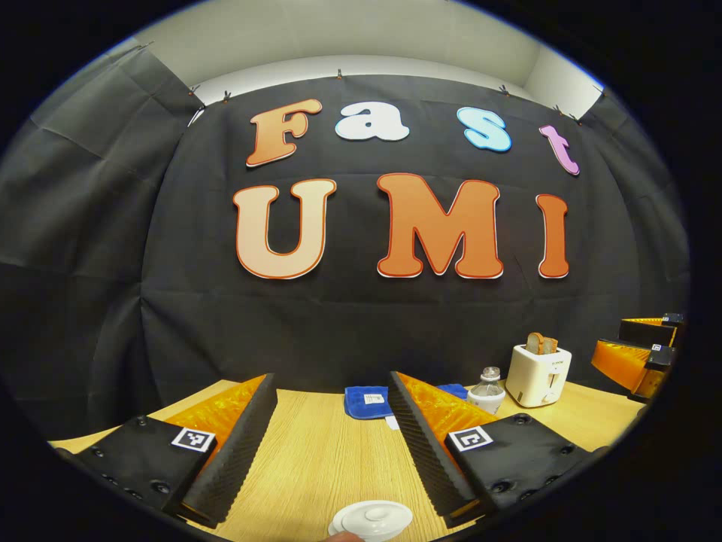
> How far is the surface at <473, 115> from where the picture was taken (inches)?
Somewhere near 25.7 in.
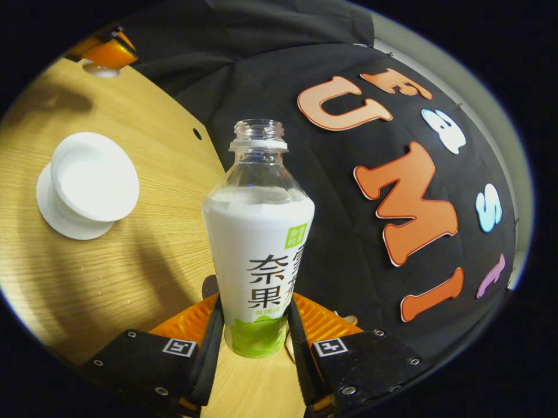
> How far is the surface at <303, 220> from where the picture was taken (inches)?
Somewhere near 3.4 in.
